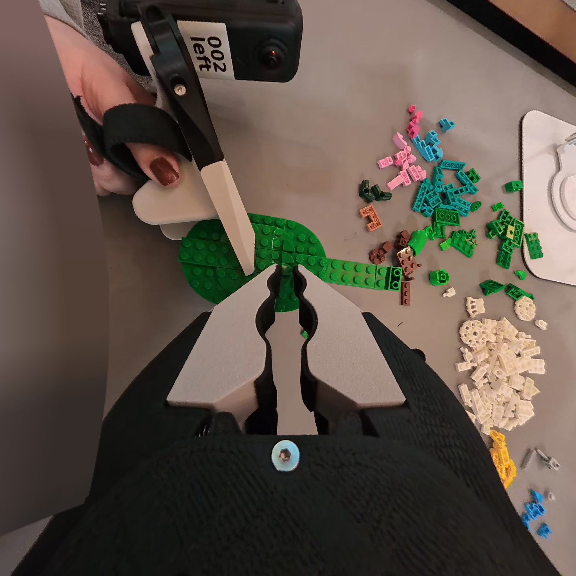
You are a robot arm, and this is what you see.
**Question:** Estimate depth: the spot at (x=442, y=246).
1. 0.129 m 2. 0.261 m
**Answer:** 2.

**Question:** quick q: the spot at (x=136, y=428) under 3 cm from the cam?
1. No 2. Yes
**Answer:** 1.

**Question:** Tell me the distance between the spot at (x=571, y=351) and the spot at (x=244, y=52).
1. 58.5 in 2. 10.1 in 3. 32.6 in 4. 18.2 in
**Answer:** 4.

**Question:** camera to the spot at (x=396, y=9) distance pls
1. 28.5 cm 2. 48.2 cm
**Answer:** 1.

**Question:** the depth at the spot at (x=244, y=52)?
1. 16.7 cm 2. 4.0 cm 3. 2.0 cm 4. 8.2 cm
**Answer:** 1.

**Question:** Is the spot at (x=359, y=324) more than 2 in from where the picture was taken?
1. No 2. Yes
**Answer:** 2.

